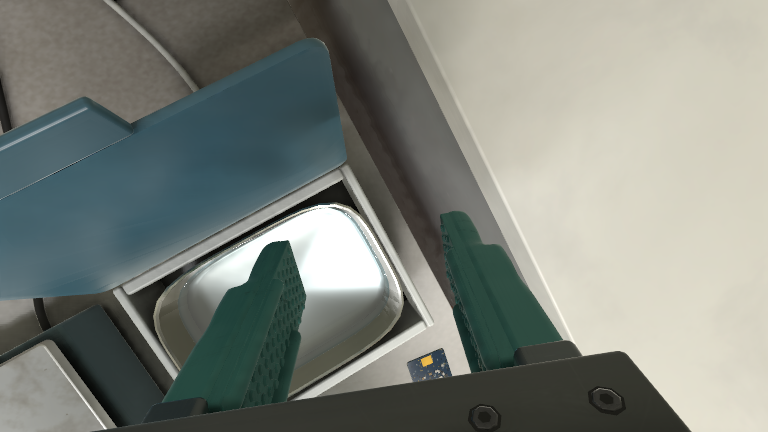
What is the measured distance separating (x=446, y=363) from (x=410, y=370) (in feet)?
0.12

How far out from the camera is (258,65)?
0.359 ft

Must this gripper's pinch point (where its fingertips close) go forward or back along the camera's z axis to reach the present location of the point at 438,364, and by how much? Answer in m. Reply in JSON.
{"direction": "forward", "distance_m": 0.210}

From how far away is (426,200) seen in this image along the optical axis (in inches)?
16.10

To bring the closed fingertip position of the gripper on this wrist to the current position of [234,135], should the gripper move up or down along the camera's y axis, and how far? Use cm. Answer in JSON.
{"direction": "up", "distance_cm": 4.5}

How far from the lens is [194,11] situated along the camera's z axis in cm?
30.3

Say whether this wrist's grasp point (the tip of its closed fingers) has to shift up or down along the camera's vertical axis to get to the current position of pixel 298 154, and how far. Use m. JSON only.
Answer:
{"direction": "up", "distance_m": 0.046}

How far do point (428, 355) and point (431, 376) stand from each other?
0.070ft

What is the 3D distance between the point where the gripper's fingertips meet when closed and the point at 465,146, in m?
0.10

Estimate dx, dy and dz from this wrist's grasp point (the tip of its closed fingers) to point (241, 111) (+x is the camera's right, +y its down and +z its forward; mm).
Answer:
(-41, -50, -30)

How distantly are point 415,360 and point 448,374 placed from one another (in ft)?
0.12

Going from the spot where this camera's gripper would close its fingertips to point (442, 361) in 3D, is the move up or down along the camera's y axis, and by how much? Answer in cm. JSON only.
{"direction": "down", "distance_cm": 12.3}

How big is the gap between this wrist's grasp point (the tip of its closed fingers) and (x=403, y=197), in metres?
0.37

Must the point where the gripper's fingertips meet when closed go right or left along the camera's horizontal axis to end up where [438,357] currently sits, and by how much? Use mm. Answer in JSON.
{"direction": "right", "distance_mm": 58}

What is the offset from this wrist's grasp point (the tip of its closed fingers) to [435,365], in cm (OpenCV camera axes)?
(5.5, 12.7, 21.0)

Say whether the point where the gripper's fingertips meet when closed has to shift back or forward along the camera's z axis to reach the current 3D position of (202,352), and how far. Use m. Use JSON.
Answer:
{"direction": "back", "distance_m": 0.058}

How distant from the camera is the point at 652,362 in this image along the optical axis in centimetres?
23.2

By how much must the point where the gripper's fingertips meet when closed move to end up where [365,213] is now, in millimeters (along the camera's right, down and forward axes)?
(-7, -18, 94)

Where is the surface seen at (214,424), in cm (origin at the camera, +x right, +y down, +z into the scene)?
(-2.8, 3.5, 6.3)

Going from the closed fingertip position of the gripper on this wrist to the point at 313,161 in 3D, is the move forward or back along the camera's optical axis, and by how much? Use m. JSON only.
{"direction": "forward", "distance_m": 0.048}
